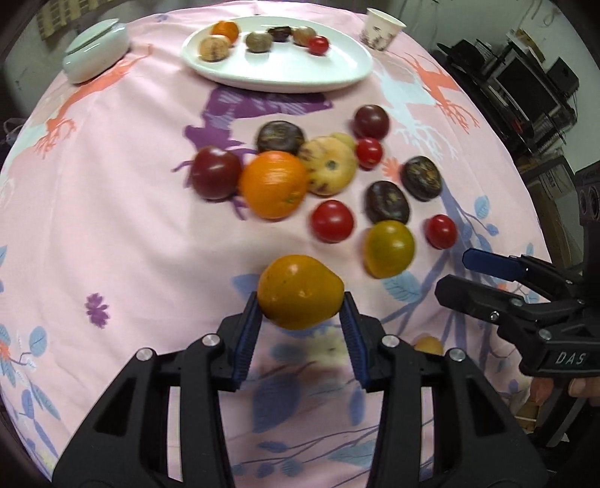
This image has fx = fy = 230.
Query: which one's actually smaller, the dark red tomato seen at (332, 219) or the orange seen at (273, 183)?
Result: the dark red tomato
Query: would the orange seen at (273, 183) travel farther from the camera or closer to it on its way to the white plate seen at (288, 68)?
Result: farther
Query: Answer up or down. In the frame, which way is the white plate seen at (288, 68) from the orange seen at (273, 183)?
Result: up
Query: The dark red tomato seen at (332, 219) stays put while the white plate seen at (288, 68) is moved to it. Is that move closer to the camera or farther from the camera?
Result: closer
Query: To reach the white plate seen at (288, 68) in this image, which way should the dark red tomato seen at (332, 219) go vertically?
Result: up
